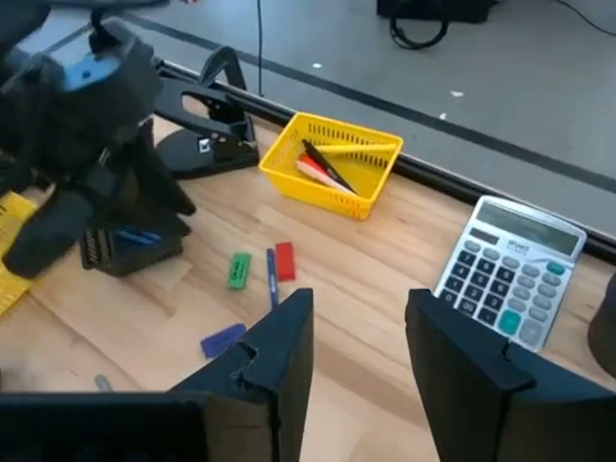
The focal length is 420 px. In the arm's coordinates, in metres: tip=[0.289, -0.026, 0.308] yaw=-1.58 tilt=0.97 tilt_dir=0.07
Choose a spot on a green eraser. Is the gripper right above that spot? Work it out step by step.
Green eraser: at (239, 273)
Where the gripper would land: (378, 458)
Gap right in the picture ≈ -0.149 m
Gap up in the picture ≈ 0.194 m
Picture right, in the arm's axes = (cos(yaw), sin(yaw)) = (cos(-1.58), sin(-1.58)) = (-0.009, -1.000)
Picture up, in the arm's axes = (-sin(yaw), cos(yaw)) = (1.000, -0.009)
Move = gap right × picture right + gap up × picture up = -0.149 × (-0.009, -1.000) + 0.194 × (1.000, -0.009) = (0.195, 0.147) m
Target = tip + move = (0.289, -0.026) + (0.195, 0.147) = (0.484, 0.121) m
Length of the move = √(0.195² + 0.147²) = 0.244 m
Lined up (within 0.02 m)? 0.244 ≥ 0.02, so no
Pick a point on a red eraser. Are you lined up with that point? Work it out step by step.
Red eraser: at (284, 250)
Where the gripper would land: (378, 458)
Gap right in the picture ≈ -0.097 m
Gap up in the picture ≈ 0.223 m
Picture right, in the arm's axes = (cos(yaw), sin(yaw)) = (cos(-1.58), sin(-1.58)) = (-0.009, -1.000)
Picture up, in the arm's axes = (-sin(yaw), cos(yaw)) = (1.000, -0.009)
Move = gap right × picture right + gap up × picture up = -0.097 × (-0.009, -1.000) + 0.223 × (1.000, -0.009) = (0.224, 0.095) m
Target = tip + move = (0.289, -0.026) + (0.224, 0.095) = (0.513, 0.069) m
Length of the move = √(0.224² + 0.095²) = 0.243 m
Lined up (within 0.02 m)? 0.243 ≥ 0.02, so no
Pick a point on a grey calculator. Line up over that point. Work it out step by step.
Grey calculator: at (510, 267)
Where the gripper would land: (378, 458)
Gap right in the picture ≈ 0.154 m
Gap up in the picture ≈ 0.179 m
Picture right, in the arm's axes = (cos(yaw), sin(yaw)) = (cos(-1.58), sin(-1.58)) = (-0.009, -1.000)
Picture up, in the arm's axes = (-sin(yaw), cos(yaw)) = (1.000, -0.009)
Move = gap right × picture right + gap up × picture up = 0.154 × (-0.009, -1.000) + 0.179 × (1.000, -0.009) = (0.178, -0.156) m
Target = tip + move = (0.289, -0.026) + (0.178, -0.156) = (0.467, -0.182) m
Length of the move = √(0.178² + (-0.156)²) = 0.237 m
Lined up to begin with (within 0.02 m)? 0.237 ≥ 0.02, so no
